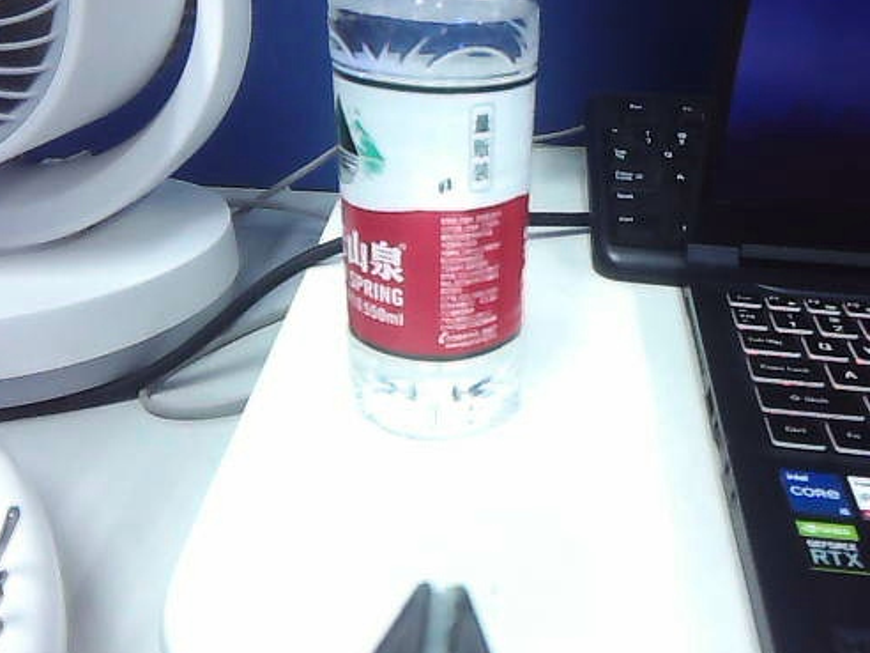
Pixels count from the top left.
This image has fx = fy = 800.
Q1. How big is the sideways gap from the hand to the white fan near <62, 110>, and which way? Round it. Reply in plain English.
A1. 0.18 meters left, roughly.

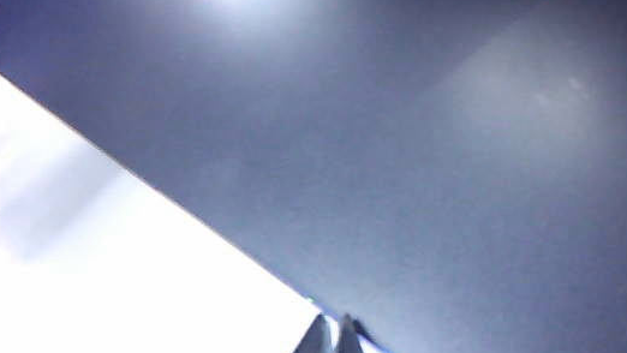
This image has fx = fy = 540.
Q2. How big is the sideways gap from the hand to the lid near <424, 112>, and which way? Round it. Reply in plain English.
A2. 0.02 meters right, roughly.

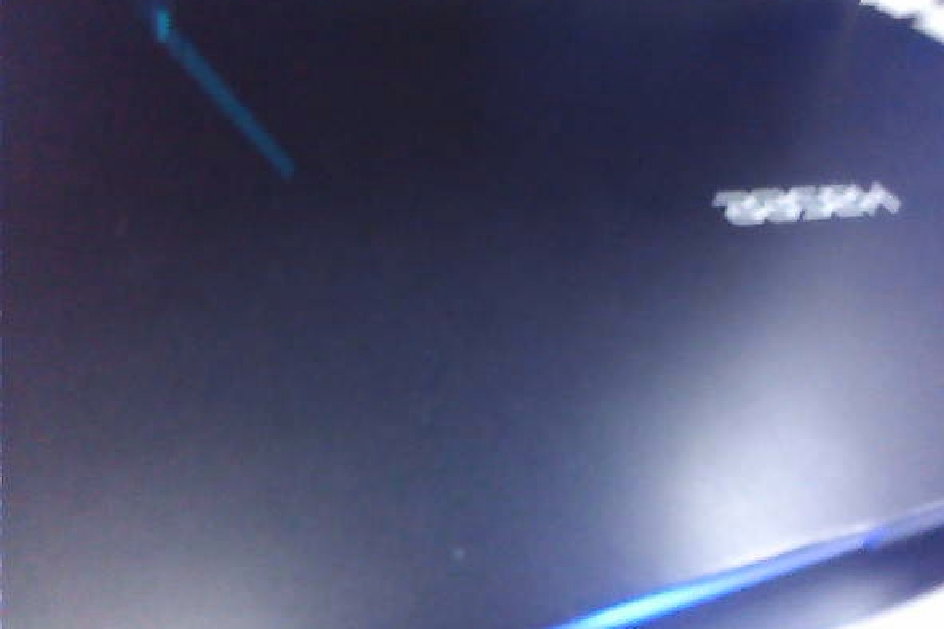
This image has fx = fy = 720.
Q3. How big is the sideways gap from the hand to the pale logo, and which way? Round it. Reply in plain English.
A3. 0.11 meters right, roughly.

